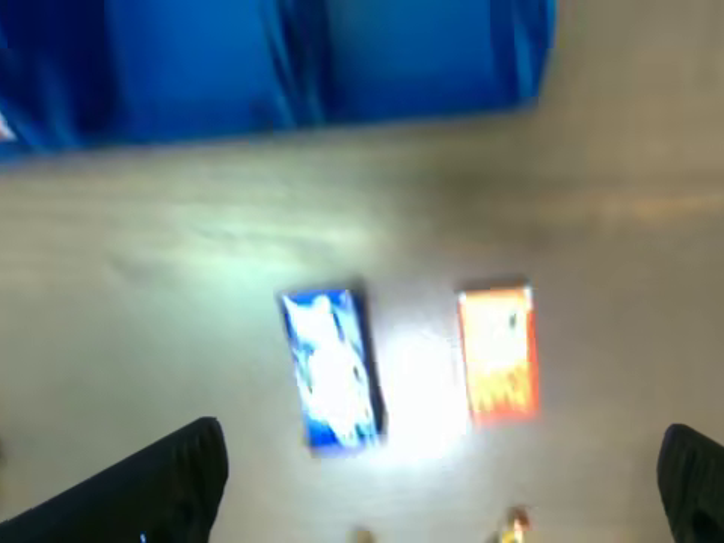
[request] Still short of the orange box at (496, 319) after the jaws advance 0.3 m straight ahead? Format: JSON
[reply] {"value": false}
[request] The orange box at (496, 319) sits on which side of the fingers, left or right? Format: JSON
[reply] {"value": "right"}
